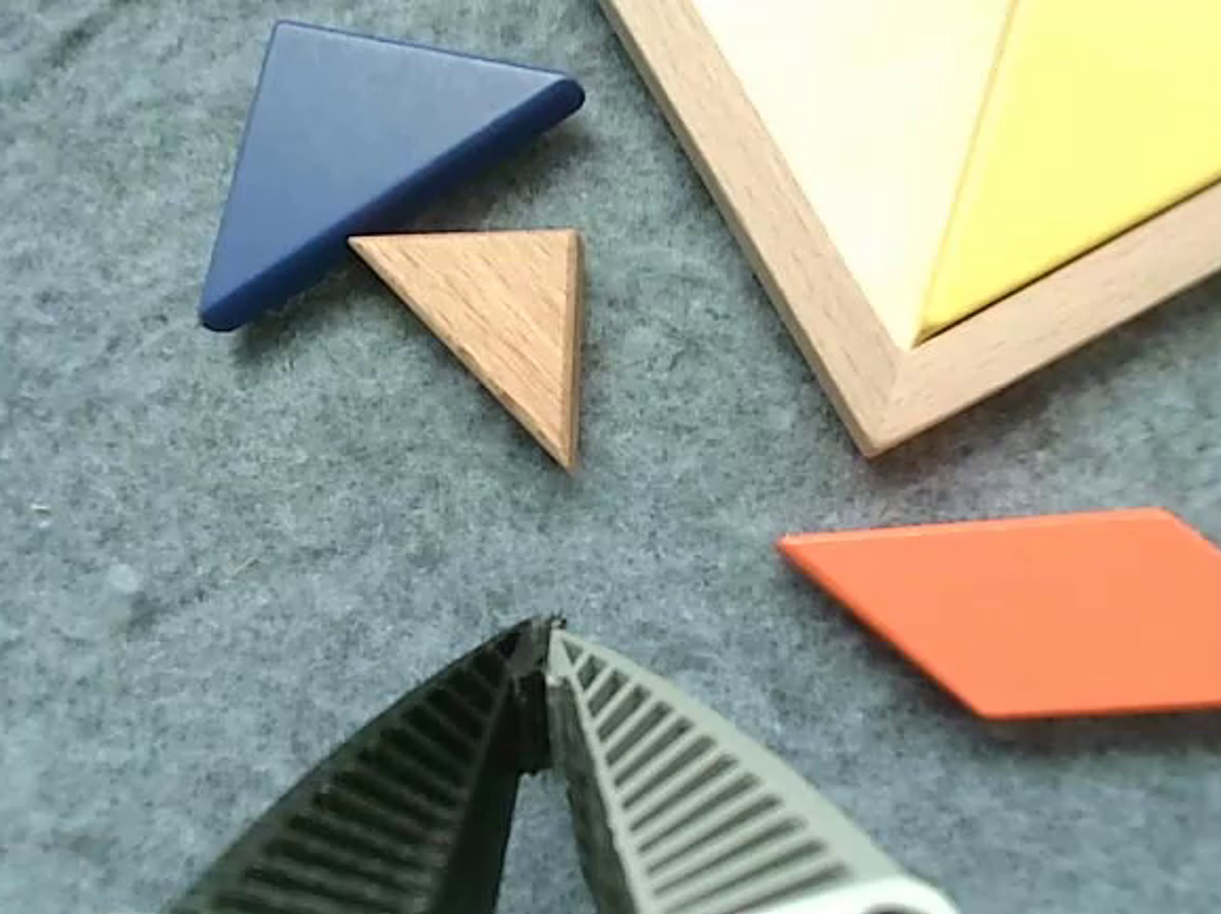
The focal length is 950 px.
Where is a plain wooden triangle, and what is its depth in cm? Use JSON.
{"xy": [499, 319], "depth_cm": 13.3}
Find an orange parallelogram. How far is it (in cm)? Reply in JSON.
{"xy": [1053, 611], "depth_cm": 12.0}
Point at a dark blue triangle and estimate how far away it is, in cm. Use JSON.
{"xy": [366, 146], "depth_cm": 13.8}
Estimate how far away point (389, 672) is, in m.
0.14
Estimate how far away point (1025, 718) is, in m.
0.12
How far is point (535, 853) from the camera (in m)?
0.14
